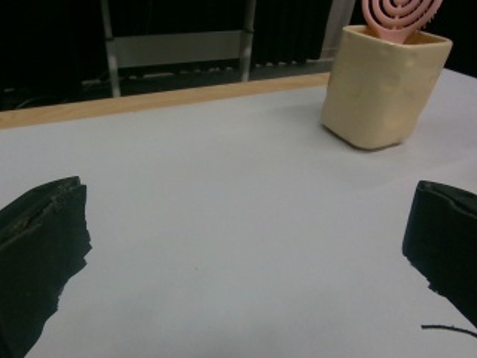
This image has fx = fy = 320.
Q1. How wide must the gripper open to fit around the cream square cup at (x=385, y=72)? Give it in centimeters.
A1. 10.0

